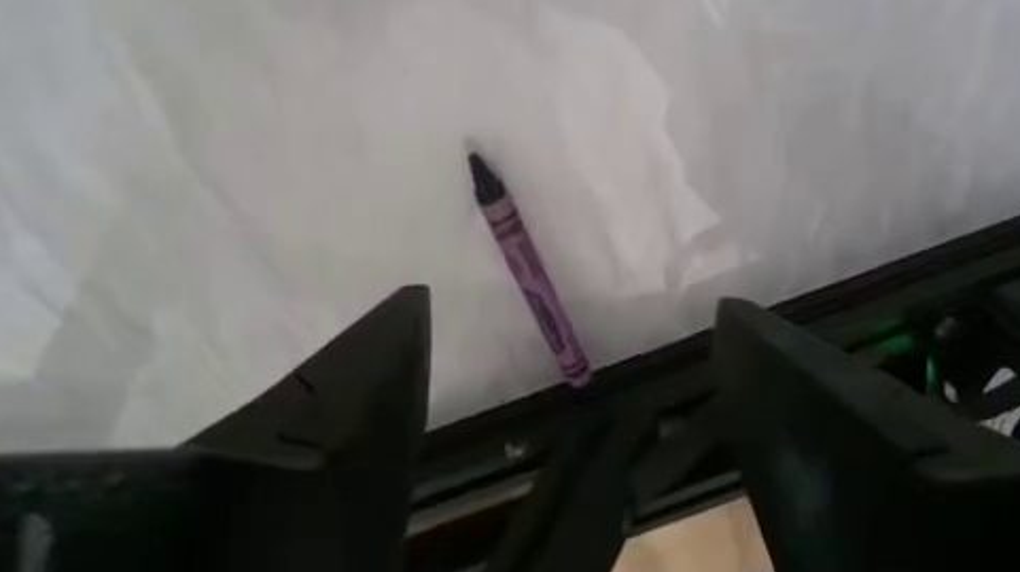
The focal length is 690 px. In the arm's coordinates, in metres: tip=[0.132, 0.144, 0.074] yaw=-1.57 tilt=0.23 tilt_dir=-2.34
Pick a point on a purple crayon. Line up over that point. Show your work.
Purple crayon: at (493, 195)
Going straight down, the gripper lands at: (510, 159)
Error right in the picture ~ -0.004 m
Error up in the picture ~ -0.009 m
Picture right, in the arm's axes = (cos(yaw), sin(yaw)) = (cos(-1.57), sin(-1.57)) = (0.001, -1.000)
Picture up, in the arm's axes = (-sin(yaw), cos(yaw)) = (1.000, 0.001)
Move = error right * picture right + error up * picture up = -0.004 * (0.001, -1.000) + (-0.009) * (1.000, 0.001) = (-0.009, 0.004) m
New position = tip + move = (0.132, 0.144) + (-0.009, 0.004) = (0.123, 0.148) m
Length of the move = sqrt((-0.009)**2 + 0.004**2) = 0.010 m
Already lined up (within 0.02 m)? 0.010 < 0.02, so yes
